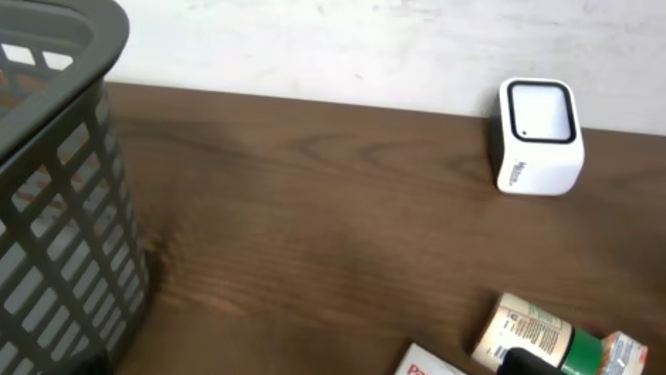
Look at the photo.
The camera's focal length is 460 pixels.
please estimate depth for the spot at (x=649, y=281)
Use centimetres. 48.2 cm
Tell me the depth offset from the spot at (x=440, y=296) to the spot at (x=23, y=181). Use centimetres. -25.0 cm
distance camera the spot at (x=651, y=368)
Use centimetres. 41.9 cm
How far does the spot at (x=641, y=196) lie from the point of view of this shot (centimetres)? 56.4 cm
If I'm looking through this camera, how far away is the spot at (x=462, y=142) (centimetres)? 61.7 cm
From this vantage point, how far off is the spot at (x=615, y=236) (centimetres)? 52.0 cm
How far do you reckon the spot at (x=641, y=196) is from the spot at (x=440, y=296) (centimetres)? 29.2 cm
